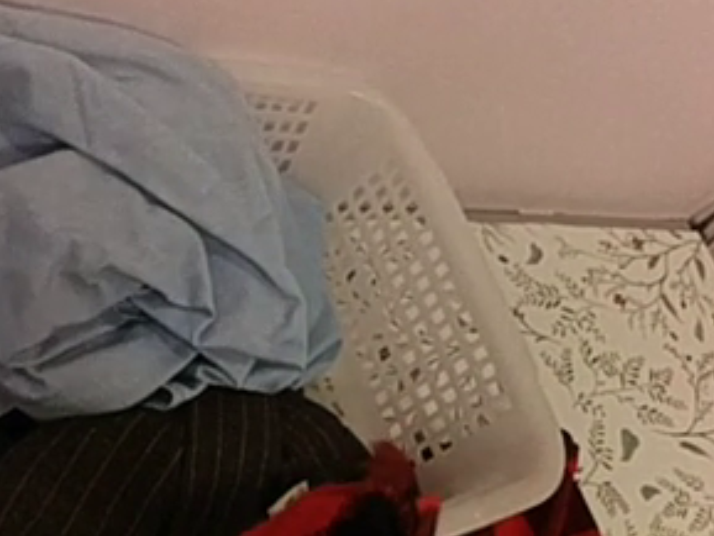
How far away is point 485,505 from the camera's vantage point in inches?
14.02

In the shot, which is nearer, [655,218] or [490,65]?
[490,65]

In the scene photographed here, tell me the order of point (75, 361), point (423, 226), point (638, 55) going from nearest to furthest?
point (75, 361), point (423, 226), point (638, 55)

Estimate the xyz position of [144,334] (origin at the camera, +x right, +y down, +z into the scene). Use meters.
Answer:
(-0.090, 0.027, 0.350)

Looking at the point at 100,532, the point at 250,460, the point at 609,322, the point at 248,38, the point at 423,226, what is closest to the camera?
the point at 100,532

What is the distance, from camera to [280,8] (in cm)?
41.6

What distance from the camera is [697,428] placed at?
64.1 cm

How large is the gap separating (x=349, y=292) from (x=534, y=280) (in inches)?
8.01

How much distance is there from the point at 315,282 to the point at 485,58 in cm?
17.5

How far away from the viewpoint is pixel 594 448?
0.567m

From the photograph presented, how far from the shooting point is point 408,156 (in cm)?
46.9

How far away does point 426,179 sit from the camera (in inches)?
18.29

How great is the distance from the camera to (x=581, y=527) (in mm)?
487

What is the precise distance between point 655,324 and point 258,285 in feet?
1.459

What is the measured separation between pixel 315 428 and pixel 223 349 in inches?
2.31

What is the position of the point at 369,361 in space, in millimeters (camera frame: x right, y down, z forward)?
(7, 54, 480)

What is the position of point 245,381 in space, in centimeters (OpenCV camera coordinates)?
(-5.0, 5.0, 37.3)

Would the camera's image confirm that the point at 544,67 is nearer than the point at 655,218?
Yes

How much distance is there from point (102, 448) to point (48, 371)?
0.038 meters

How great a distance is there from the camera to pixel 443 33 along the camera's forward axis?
47.5cm

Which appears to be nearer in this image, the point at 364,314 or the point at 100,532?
the point at 100,532

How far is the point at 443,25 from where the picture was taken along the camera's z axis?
1.542 feet

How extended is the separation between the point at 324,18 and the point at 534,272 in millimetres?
295
